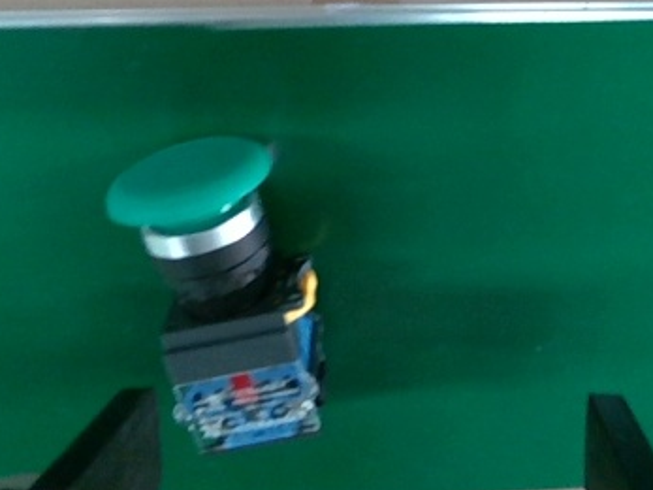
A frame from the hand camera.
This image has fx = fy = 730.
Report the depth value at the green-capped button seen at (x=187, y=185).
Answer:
Close to 0.17 m.
